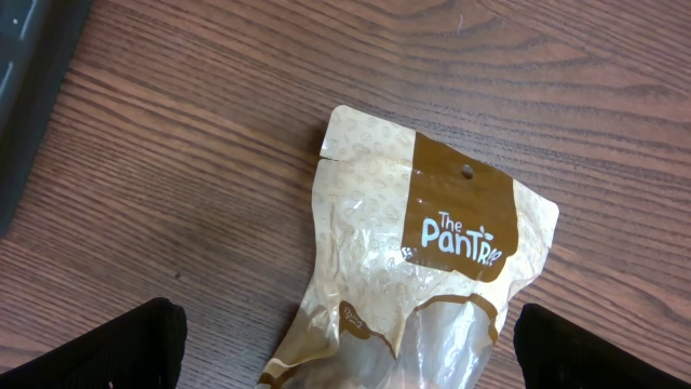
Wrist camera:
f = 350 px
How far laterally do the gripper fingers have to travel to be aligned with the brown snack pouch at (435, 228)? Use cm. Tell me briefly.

Best guess: 4.1 cm to the right.

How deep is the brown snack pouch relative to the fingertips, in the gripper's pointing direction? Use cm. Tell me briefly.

Estimated 6.5 cm.

